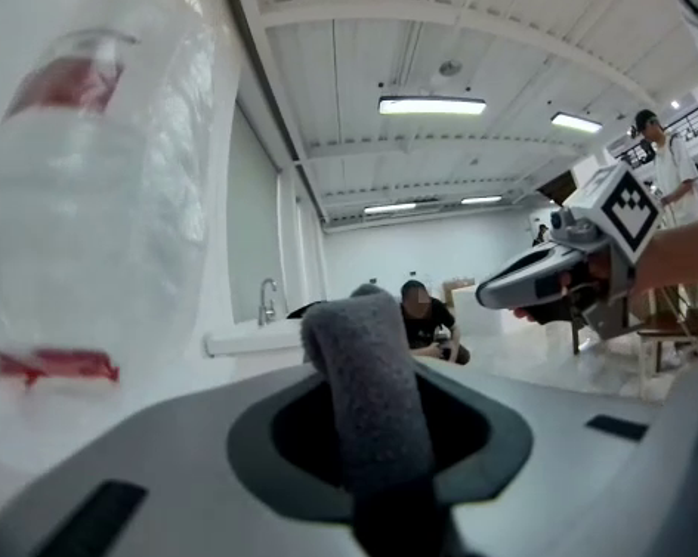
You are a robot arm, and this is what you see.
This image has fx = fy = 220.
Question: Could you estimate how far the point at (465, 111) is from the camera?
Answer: 173.2 cm

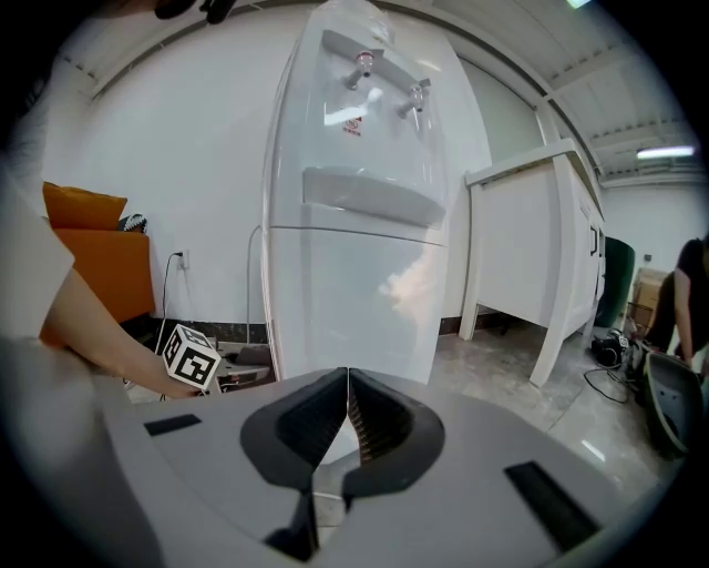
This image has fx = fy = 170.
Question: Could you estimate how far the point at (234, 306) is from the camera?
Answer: 64.6 cm

